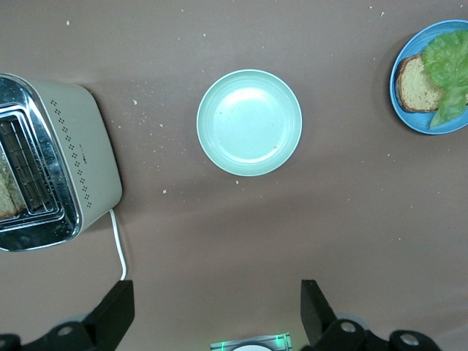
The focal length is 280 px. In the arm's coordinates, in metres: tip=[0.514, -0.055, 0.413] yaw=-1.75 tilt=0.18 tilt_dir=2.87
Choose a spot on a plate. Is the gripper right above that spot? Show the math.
Plate: at (249, 117)
Where the gripper would land: (234, 154)
Error right in the image ≈ 0.031 m
Error up in the image ≈ 0.071 m
Image right, in the arm's axes = (cos(yaw), sin(yaw)) = (cos(-1.75), sin(-1.75)) = (-0.178, -0.984)
Image up, in the arm's axes = (-sin(yaw), cos(yaw)) = (0.984, -0.178)
Move = error right × image right + error up × image up = 0.031 × (-0.178, -0.984) + 0.071 × (0.984, -0.178) = (0.064, -0.043) m
New position = tip + move = (0.514, -0.055) + (0.064, -0.043) = (0.578, -0.098) m
Distance to move = √(0.064² + (-0.043)²) = 0.077 m
Lined up (within 0.02 m)? 0.077 ≥ 0.02, so no
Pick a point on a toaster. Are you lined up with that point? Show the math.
Toaster: at (61, 183)
Where the gripper would land: (234, 154)
Error right in the image ≈ -0.241 m
Error up in the image ≈ -0.003 m
Image right, in the arm's axes = (cos(yaw), sin(yaw)) = (cos(-1.75), sin(-1.75)) = (-0.178, -0.984)
Image up, in the arm's axes = (-sin(yaw), cos(yaw)) = (0.984, -0.178)
Move = error right × image right + error up × image up = -0.241 × (-0.178, -0.984) + (-0.003) × (0.984, -0.178) = (0.040, 0.238) m
New position = tip + move = (0.514, -0.055) + (0.040, 0.238) = (0.554, 0.183) m
Distance to move = √(0.040² + 0.238²) = 0.241 m
Lined up (within 0.02 m)? 0.241 ≥ 0.02, so no
